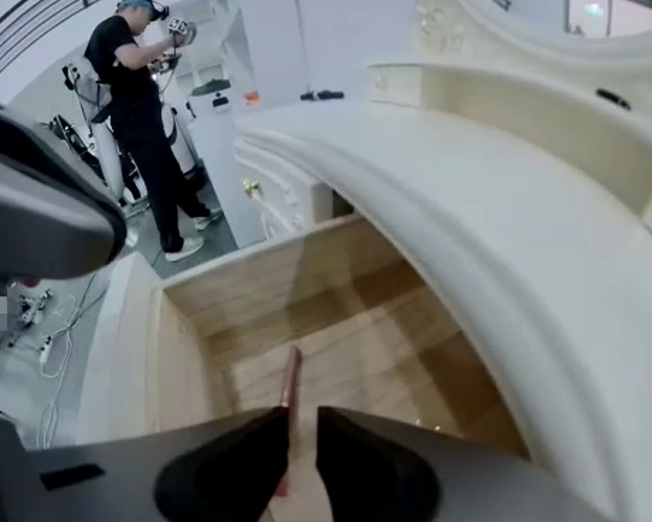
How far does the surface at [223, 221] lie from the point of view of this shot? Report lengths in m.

Around 1.603 metres.

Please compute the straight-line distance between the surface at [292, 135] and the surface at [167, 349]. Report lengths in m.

Somewhere around 0.214 metres.

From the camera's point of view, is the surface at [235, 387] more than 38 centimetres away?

No.

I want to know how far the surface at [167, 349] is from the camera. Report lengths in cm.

11.6 centimetres.

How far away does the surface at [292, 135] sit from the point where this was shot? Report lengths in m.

Approximately 0.197 metres.

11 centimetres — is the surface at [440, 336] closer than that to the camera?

No.

